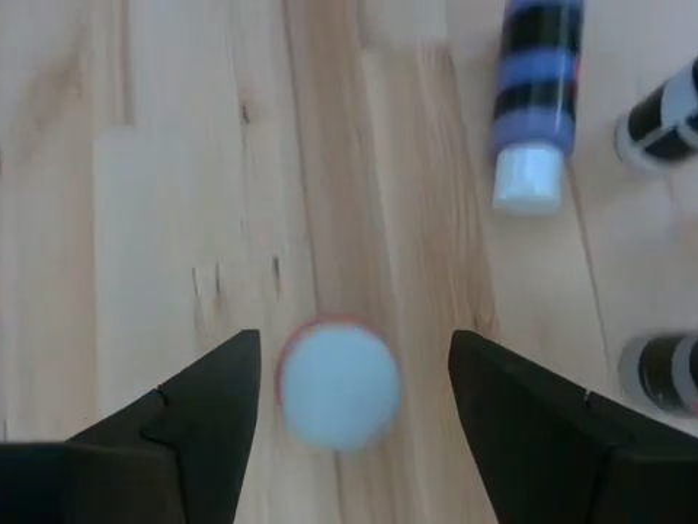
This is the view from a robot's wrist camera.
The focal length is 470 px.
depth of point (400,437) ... 19.7 cm
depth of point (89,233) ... 20.8 cm
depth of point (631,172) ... 22.5 cm
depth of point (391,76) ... 22.9 cm
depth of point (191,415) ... 6.3 cm
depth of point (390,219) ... 21.5 cm
